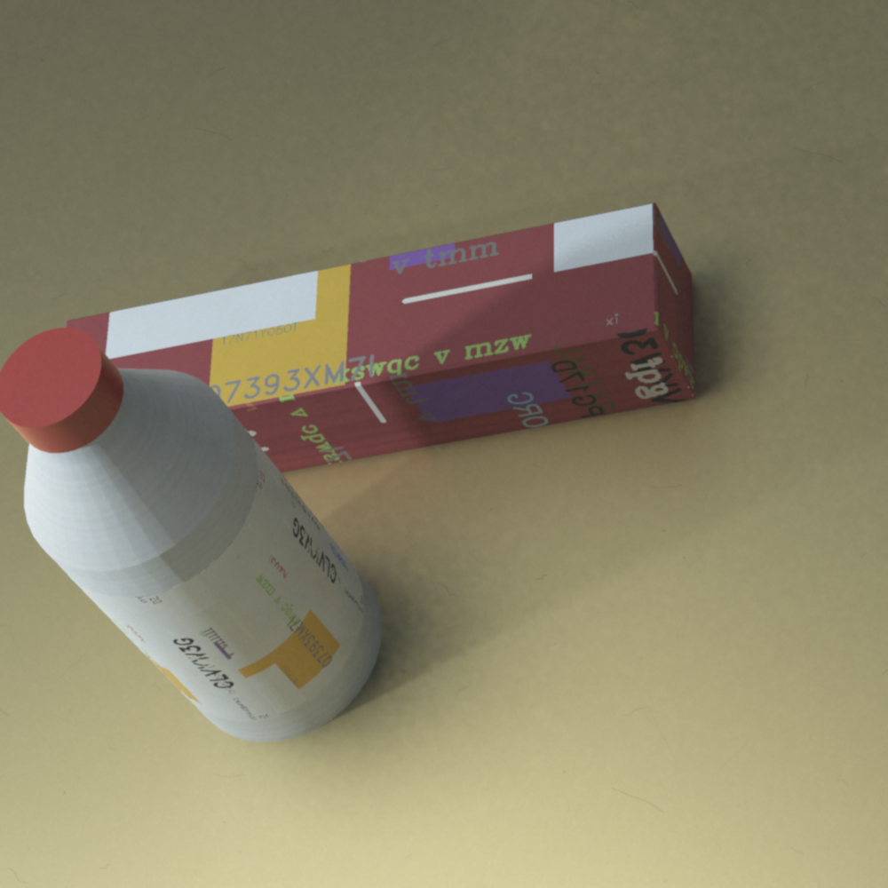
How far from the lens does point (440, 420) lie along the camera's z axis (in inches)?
33.68

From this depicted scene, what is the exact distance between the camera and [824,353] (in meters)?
0.836

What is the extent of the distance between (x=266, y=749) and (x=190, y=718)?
0.095ft

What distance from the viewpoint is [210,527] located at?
751mm

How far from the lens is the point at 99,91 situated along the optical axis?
3.277 ft

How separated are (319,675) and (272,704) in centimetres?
1.6

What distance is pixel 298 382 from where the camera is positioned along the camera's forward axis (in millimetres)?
848

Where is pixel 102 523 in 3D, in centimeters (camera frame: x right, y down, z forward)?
(-8.9, 2.1, 74.3)

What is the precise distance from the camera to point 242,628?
783 millimetres

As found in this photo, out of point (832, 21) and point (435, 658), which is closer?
point (435, 658)

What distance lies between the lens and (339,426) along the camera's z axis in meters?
0.860

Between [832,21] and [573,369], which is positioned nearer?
[573,369]

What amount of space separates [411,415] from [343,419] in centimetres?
2.1

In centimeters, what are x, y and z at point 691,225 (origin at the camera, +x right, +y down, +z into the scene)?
(7.6, -6.7, 87.7)

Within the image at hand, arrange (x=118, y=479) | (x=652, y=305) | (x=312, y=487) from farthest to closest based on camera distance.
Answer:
(x=312, y=487) → (x=652, y=305) → (x=118, y=479)

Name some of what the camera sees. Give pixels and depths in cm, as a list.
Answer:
- box (434, 339): 83.8 cm

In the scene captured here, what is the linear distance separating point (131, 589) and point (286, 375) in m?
0.116

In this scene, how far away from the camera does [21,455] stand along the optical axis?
0.925 m
